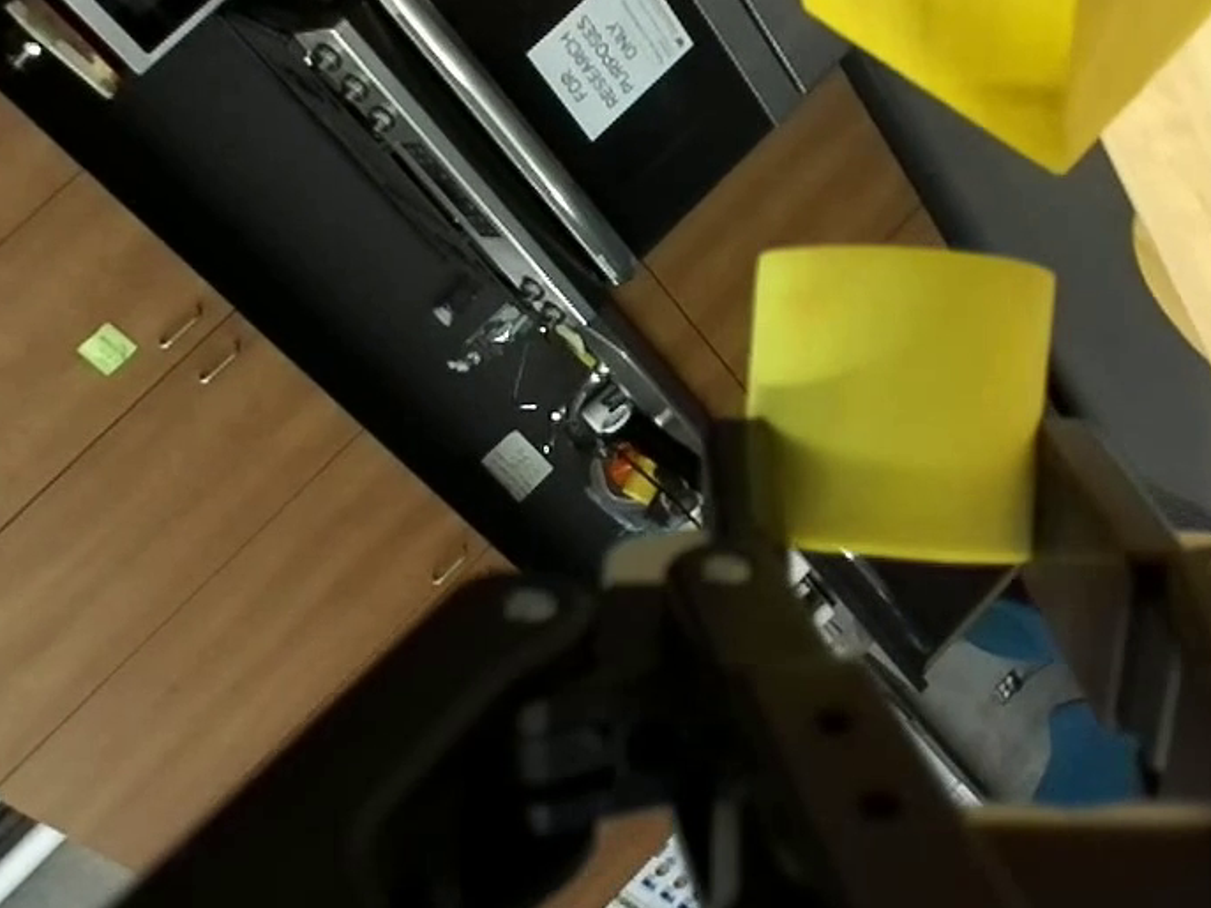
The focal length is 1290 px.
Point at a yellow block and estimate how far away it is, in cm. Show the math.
Pixel: (901, 385)
Opposite edges: (881, 561), (908, 248)
Size in the image = √((908 − 881)² + (561 − 248)²) = 314 px
Physical size ≈ 3.8 cm
Distance from the camera = focal length × physical size / size in the image = 1290 × 3.8 / 314 = 15.6 cm
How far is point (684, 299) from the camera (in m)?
2.793
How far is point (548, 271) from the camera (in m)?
2.481
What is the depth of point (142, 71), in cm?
231.1
